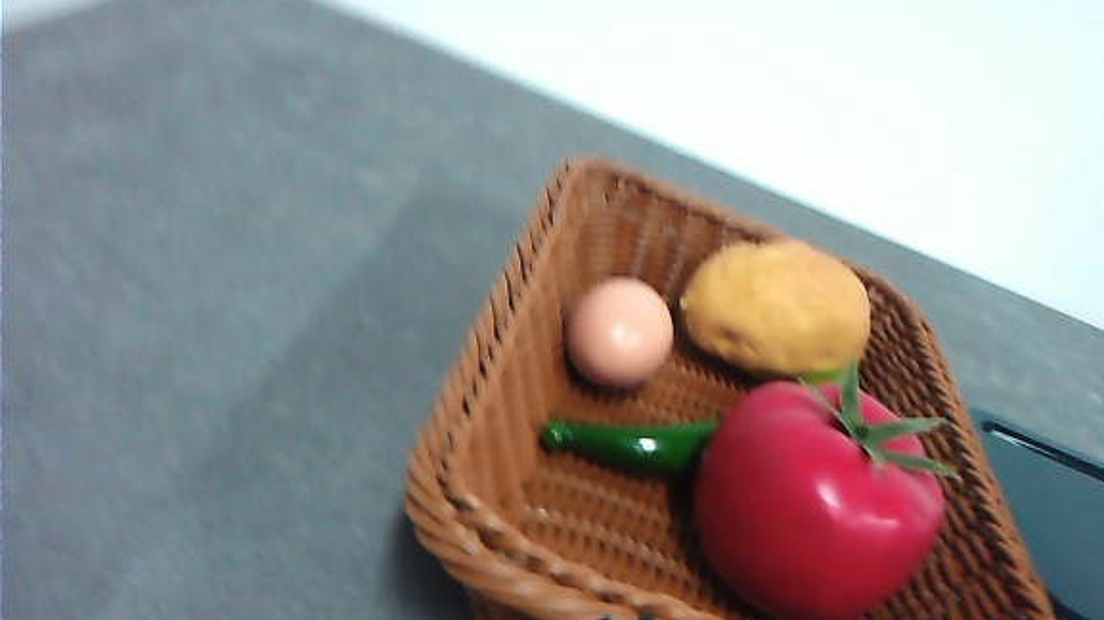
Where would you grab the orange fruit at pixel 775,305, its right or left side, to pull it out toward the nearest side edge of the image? right
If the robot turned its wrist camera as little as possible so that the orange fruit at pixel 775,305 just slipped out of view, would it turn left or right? left
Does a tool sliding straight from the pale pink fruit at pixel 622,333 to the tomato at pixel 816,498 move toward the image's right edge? yes
